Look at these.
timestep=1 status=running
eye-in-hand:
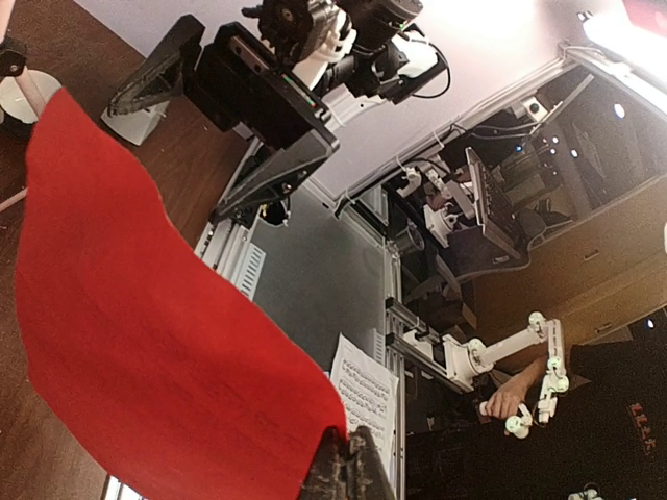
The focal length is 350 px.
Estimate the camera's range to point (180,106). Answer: Close to 0.652 m.
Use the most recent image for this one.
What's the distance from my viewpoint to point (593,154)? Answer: Its depth is about 2.933 m.
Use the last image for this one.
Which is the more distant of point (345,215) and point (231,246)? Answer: Point (345,215) is further.
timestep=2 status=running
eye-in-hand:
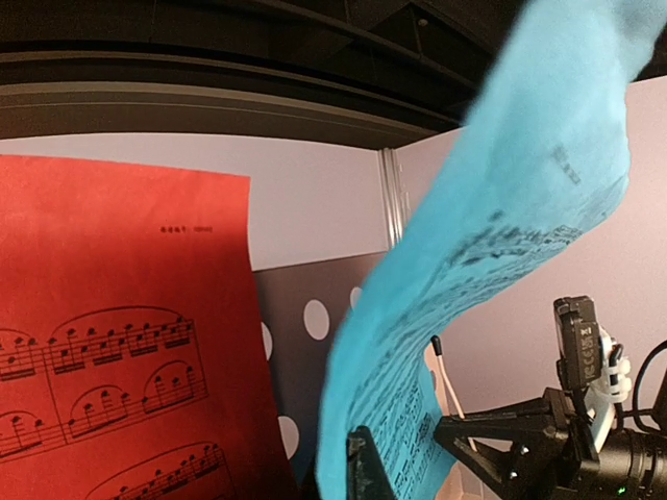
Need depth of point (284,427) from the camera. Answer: It's 0.131 m away.
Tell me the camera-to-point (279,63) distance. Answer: 2.409 m or so.
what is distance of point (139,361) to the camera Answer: Looks like 0.085 m.
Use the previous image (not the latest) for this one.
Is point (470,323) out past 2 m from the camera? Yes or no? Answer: Yes
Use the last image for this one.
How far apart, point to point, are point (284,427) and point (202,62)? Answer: I'd say 2.586 m.
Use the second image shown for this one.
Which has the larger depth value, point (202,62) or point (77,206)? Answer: Looks like point (202,62).
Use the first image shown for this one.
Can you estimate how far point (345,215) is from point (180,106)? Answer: I'd say 0.524 m.
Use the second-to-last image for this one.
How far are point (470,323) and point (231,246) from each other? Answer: Close to 3.010 m.
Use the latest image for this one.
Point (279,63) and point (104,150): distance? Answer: About 2.382 m.
